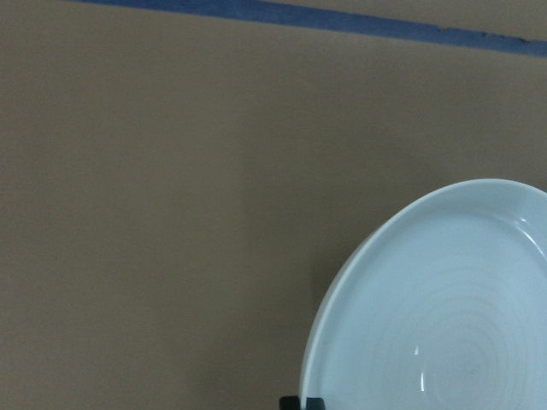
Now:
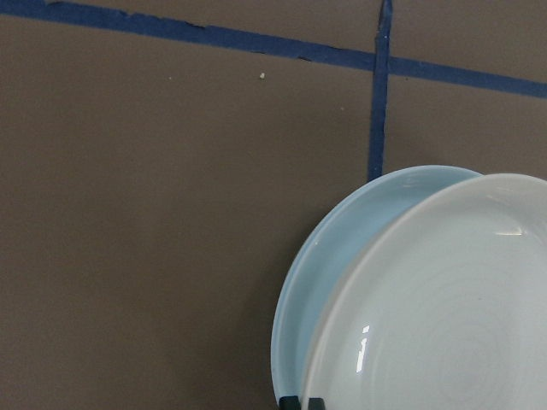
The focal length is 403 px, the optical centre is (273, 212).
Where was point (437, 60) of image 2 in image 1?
out of view
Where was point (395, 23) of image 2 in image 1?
out of view
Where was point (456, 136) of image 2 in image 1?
out of view
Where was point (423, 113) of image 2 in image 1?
out of view
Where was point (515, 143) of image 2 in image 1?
out of view
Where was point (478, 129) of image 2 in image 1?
out of view
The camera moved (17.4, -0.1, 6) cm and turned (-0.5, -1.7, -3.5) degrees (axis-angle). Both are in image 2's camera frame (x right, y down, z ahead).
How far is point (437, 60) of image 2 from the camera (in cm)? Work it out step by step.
Same point in image 1: out of view, so can't triangulate
Estimated depth ≈ 25.3 cm
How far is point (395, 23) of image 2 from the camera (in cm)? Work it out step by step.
Same point in image 1: out of view, so can't triangulate
Estimated depth ≈ 24.3 cm
